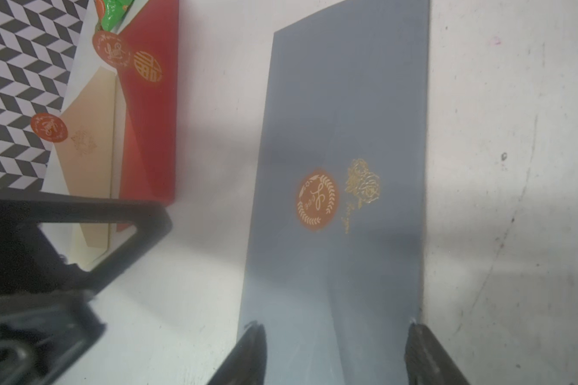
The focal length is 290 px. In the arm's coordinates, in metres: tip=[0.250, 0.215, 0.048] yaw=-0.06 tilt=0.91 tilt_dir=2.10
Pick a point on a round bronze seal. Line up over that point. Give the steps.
Round bronze seal: pixel (318, 196)
Spot straight below the gripper: (372, 318)
Error right in the image ≈ -0.028 m
Error up in the image ≈ 0.052 m
Image right, in the arm's axes = (cos(yaw), sin(yaw)) = (cos(-0.06), sin(-0.06)) = (0.998, -0.060)
Image up, in the arm's axes = (-sin(yaw), cos(yaw)) = (0.060, 0.998)
Move = error right * image right + error up * image up = -0.028 * (0.998, -0.060) + 0.052 * (0.060, 0.998) = (-0.025, 0.054) m
New position = tip + move = (0.250, 0.215) + (-0.025, 0.054) = (0.225, 0.269) m
Distance to move = sqrt((-0.025)^2 + 0.054^2) = 0.060 m
Lined up already (within 0.02 m)? 0.060 >= 0.02, so no
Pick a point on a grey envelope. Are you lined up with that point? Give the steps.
Grey envelope: pixel (332, 284)
Spot straight below the gripper: (372, 318)
Error right in the image ≈ -0.021 m
Error up in the image ≈ 0.012 m
Image right, in the arm's axes = (cos(yaw), sin(yaw)) = (cos(-0.06), sin(-0.06)) = (0.998, -0.060)
Image up, in the arm's axes = (-sin(yaw), cos(yaw)) = (0.060, 0.998)
Move = error right * image right + error up * image up = -0.021 * (0.998, -0.060) + 0.012 * (0.060, 0.998) = (-0.020, 0.013) m
New position = tip + move = (0.250, 0.215) + (-0.020, 0.013) = (0.230, 0.228) m
Distance to move = sqrt((-0.020)^2 + 0.013^2) = 0.024 m
Lined up (within 0.02 m)? 0.024 >= 0.02, so no
